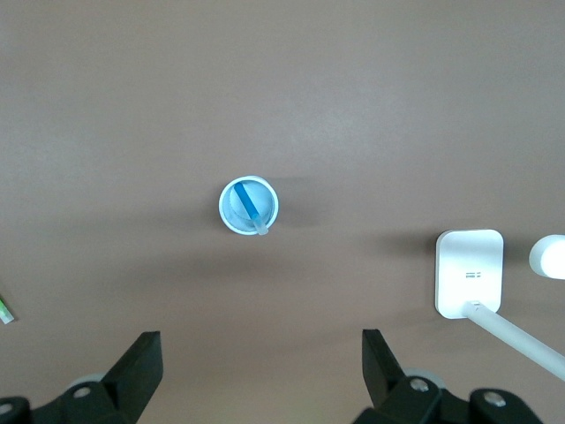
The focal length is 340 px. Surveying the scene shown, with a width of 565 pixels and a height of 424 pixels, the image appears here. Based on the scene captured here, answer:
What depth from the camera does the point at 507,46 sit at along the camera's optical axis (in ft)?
1.915

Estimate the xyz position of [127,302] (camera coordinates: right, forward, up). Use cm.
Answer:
(-29.4, 63.6, -16.7)

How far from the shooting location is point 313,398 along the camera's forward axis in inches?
26.56

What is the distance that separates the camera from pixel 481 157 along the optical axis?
61.1 centimetres

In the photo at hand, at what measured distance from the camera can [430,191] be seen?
61.8 centimetres

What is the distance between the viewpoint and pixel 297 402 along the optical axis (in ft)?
2.216

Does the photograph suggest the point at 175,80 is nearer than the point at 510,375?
Yes

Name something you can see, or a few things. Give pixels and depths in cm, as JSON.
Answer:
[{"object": "blue marker", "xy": [249, 207], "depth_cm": 55.1}]

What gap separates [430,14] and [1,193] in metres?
0.810

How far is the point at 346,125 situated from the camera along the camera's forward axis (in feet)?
1.963

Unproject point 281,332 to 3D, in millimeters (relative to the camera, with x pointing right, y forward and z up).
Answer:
(-7, 652, -228)

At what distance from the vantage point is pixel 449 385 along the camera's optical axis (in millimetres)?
676

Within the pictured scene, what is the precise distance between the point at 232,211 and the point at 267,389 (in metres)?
0.362

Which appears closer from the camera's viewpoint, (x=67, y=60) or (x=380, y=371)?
(x=380, y=371)

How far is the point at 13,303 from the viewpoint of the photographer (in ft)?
2.070

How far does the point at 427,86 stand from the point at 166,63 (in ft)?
1.482

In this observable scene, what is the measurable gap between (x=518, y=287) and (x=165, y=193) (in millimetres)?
685

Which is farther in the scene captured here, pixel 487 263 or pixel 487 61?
pixel 487 263
